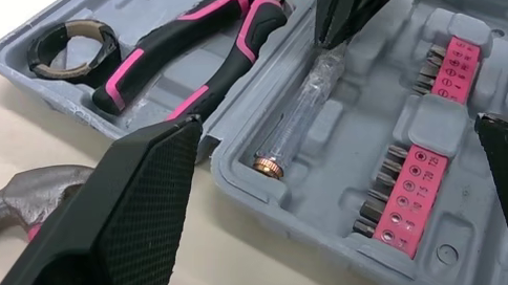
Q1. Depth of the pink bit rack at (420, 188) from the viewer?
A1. 16.1 centimetres.

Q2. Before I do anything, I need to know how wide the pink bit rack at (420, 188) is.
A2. 1.6 centimetres.

